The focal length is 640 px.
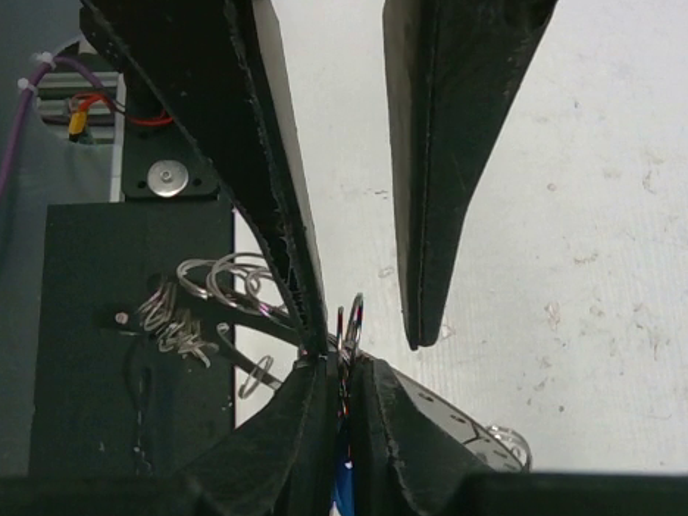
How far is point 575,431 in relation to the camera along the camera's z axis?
0.427 metres

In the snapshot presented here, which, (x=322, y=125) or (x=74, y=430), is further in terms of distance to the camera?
(x=322, y=125)

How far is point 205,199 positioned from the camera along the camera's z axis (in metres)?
0.469

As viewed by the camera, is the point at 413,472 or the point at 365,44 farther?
the point at 365,44

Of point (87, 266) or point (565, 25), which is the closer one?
point (87, 266)

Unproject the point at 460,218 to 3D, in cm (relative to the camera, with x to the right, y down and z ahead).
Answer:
(2.1, -0.7, 11.5)

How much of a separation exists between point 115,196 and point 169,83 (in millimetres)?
404

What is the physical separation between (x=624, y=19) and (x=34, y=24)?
1.576 feet

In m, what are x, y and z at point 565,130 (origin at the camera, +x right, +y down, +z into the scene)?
(0.174, -0.100, 0.501)

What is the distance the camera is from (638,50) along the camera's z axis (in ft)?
1.732

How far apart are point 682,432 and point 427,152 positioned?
415 mm

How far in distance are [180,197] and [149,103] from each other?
0.076 m

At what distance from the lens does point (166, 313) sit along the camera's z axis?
43.9cm

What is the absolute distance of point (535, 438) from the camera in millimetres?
424

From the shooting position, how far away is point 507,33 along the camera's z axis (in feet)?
0.297

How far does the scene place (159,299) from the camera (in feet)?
1.452

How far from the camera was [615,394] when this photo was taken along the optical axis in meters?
0.435

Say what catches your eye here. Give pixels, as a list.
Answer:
- small split ring (353, 324)
- blue-headed key (340, 491)
